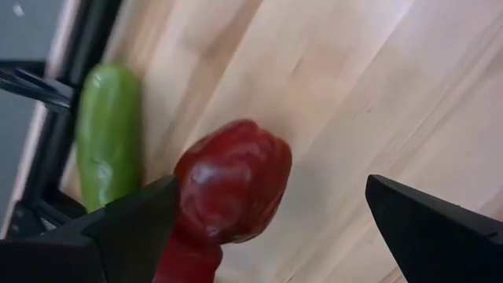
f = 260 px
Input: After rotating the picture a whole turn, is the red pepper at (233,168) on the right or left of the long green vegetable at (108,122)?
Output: right
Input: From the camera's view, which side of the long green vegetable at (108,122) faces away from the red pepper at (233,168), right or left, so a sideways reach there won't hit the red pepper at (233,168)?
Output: left
